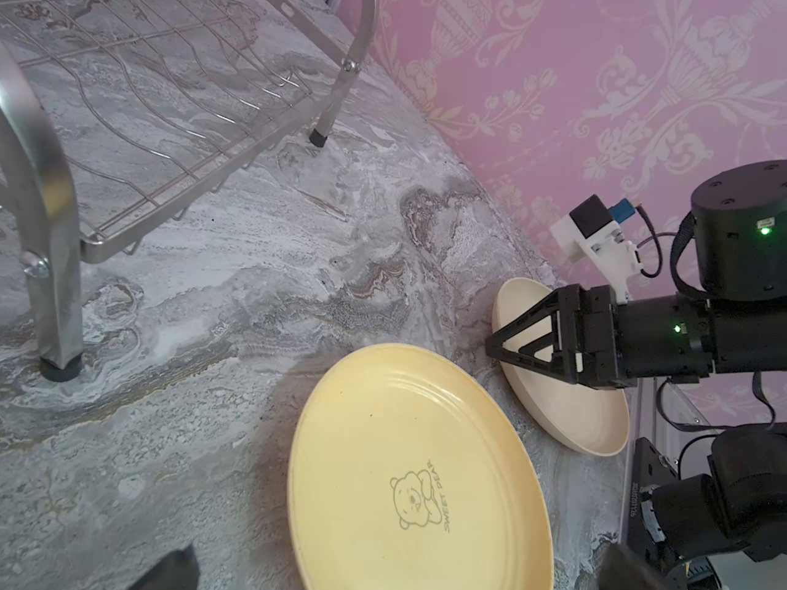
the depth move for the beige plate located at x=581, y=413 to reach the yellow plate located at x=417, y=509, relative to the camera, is closer
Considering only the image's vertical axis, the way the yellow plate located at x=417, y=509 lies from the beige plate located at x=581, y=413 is down.
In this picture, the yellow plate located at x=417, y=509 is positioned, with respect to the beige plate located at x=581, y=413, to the left.
